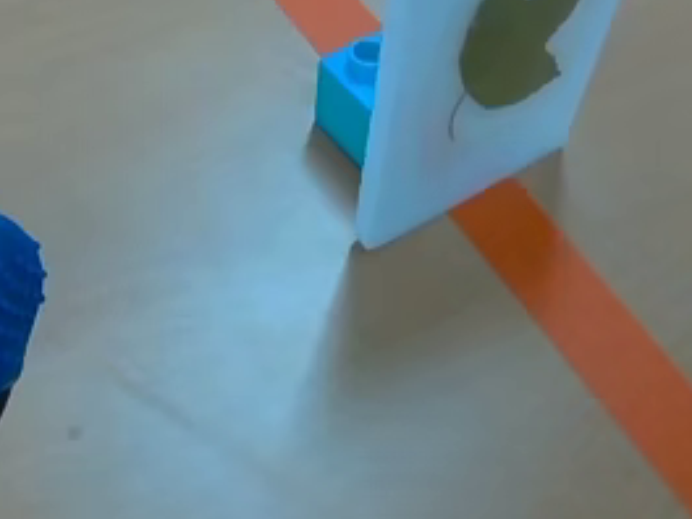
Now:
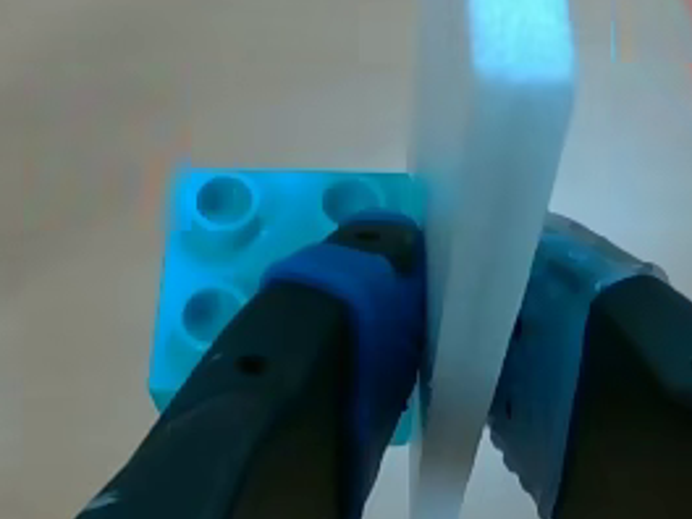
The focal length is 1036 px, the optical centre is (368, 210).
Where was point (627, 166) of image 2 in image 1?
[253, 212]
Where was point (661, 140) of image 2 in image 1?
[283, 173]
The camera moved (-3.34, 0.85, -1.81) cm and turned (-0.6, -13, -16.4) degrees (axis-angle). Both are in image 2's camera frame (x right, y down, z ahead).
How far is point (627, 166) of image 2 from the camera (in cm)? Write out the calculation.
Match in image 1: (253, 212)
Lens distortion: small
Corrected for the turn = (253, 212) rotated by (0.6, 13, 16.4) degrees = (492, 202)
Shift in x = 492 - 627 = -135 px
Pixels from centre = 492 - 368 = 124 px
Depth = (focal length · move right - pixels from centre · move ahead) / shift = (1036 · (-3.34) - 124 · (-1.81)) / (-135) = (-3460.24 - (-224.44)) / (-135) = -3235.8 / (-135) = 24.0 cm
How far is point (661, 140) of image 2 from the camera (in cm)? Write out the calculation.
Match in image 1: (283, 173)
Lens distortion: small
Corrected for the turn = (283, 173) rotated by (0.6, 13, 16.4) degrees = (532, 173)
Shift in x = 532 - 661 = -129 px
Pixels from centre = 532 - 368 = 164 px
Depth = (focal length · move right - pixels from centre · move ahead) / shift = (1036 · (-3.34) - 164 · (-1.81)) / (-129) = (-3460.24 - (-296.84)) / (-129) = -3163.4 / (-129) = 24.5 cm
